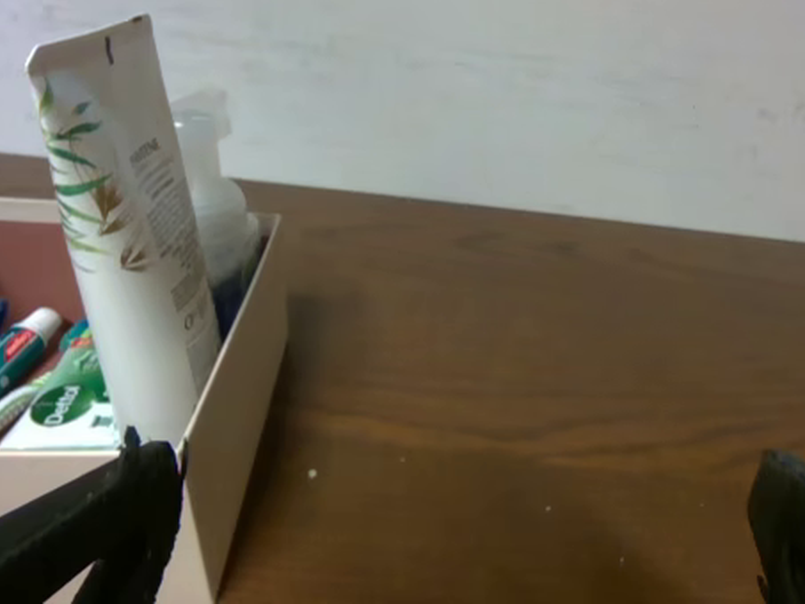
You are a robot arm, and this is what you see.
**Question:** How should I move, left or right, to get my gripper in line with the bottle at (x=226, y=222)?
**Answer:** left

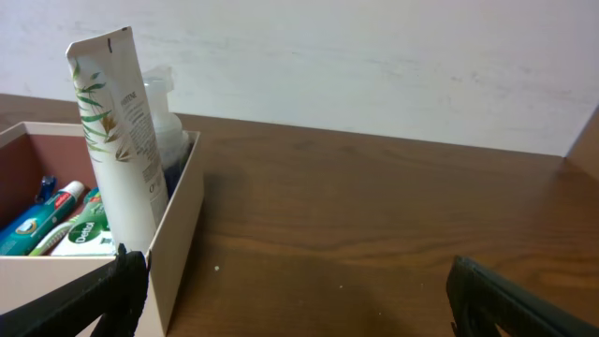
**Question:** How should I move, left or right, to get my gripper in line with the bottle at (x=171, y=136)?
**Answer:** left

